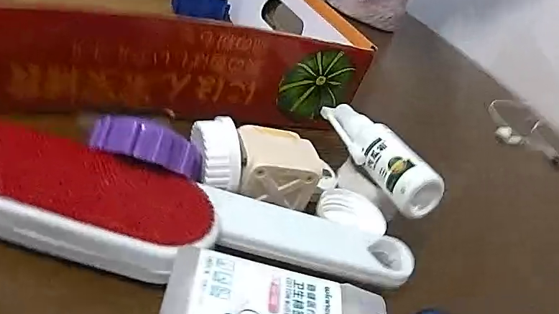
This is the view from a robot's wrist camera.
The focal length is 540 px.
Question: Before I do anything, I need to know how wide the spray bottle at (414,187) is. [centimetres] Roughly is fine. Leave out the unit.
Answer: 3

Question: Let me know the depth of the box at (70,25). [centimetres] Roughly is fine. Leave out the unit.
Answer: 26

